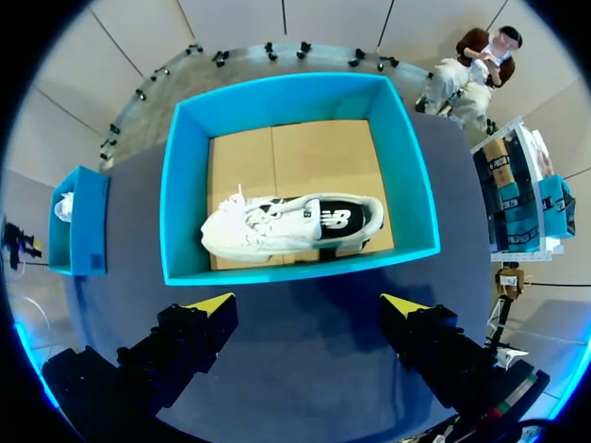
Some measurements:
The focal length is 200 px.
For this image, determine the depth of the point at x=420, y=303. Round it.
33 centimeters
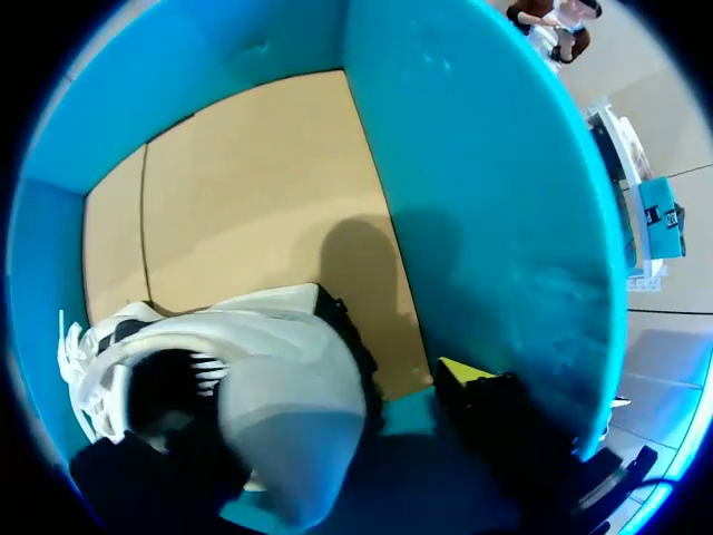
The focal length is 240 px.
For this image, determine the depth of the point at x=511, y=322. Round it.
7 centimeters
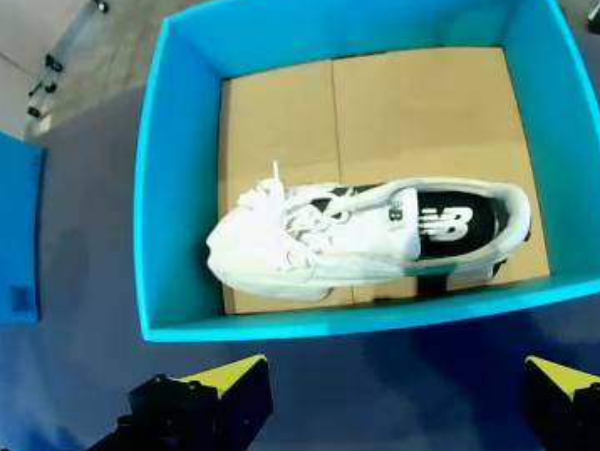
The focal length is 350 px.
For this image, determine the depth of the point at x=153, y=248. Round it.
28 centimeters
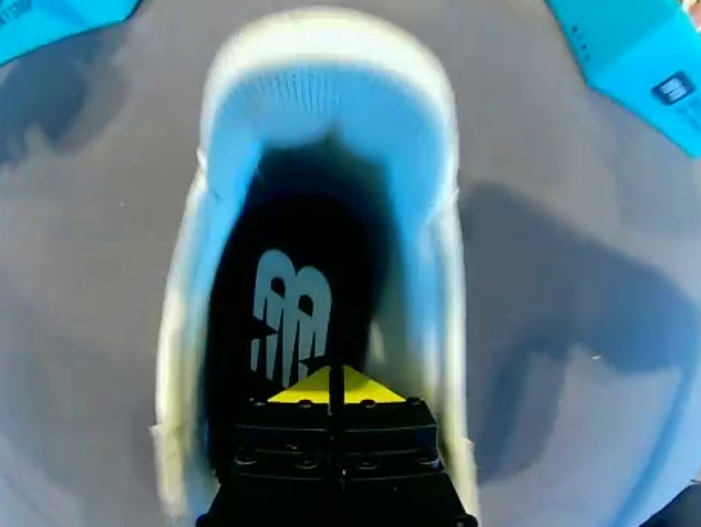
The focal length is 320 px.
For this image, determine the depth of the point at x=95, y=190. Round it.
14 centimeters
